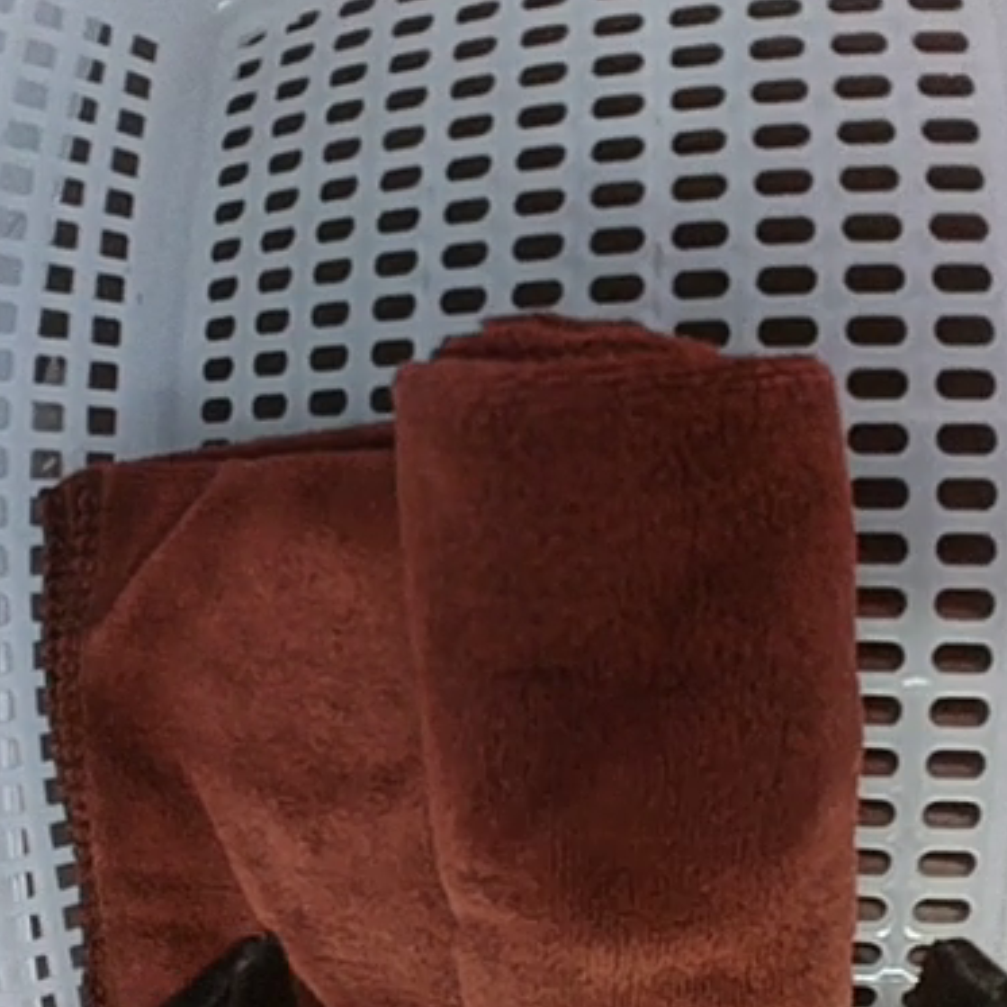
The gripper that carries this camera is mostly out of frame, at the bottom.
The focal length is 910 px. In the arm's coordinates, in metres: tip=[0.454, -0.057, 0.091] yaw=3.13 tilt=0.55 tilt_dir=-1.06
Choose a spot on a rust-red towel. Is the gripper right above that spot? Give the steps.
Rust-red towel: pixel (476, 714)
Spot straight below the gripper: (667, 905)
Offset right in the image ≈ -0.027 m
Offset up in the image ≈ 0.028 m
Image right, in the arm's axes = (cos(yaw), sin(yaw)) = (cos(3.13), sin(3.13)) = (-1.000, 0.012)
Image up, in the arm's axes = (-sin(yaw), cos(yaw)) = (-0.012, -1.000)
Move = offset right · image right + offset up · image up = -0.027 · (-1.000, 0.012) + 0.028 · (-0.012, -1.000) = (0.027, -0.028) m
New position = tip + move = (0.454, -0.057) + (0.027, -0.028) = (0.481, -0.085) m
Length of the move = √(0.027² + (-0.028)²) = 0.039 m
Lined up (within 0.02 m)? 0.039 ≥ 0.02, so no
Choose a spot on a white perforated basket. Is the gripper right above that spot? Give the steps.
White perforated basket: pixel (141, 147)
Spot straight below the gripper: (667, 905)
Offset right in the image ≈ -0.139 m
Offset up in the image ≈ 0.153 m
Image right, in the arm's axes = (cos(yaw), sin(yaw)) = (cos(3.13), sin(3.13)) = (-1.000, 0.012)
Image up, in the arm's axes = (-sin(yaw), cos(yaw)) = (-0.012, -1.000)
Move = offset right · image right + offset up · image up = -0.139 · (-1.000, 0.012) + 0.153 · (-0.012, -1.000) = (0.137, -0.155) m
New position = tip + move = (0.454, -0.057) + (0.137, -0.155) = (0.591, -0.212) m
Length of the move = √(0.137² + (-0.155)²) = 0.207 m
Lined up (within 0.02 m)? 0.207 ≥ 0.02, so no
